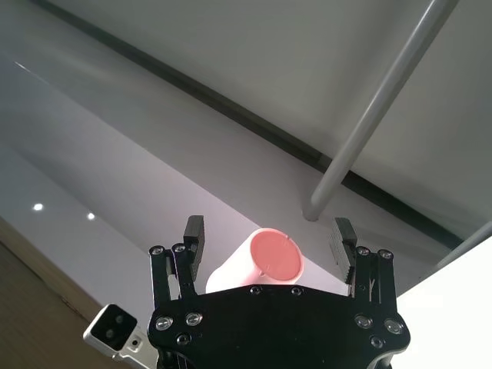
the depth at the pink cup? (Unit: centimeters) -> Depth: 24.8 cm.
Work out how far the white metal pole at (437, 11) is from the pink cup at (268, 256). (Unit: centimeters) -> approx 53.3 cm
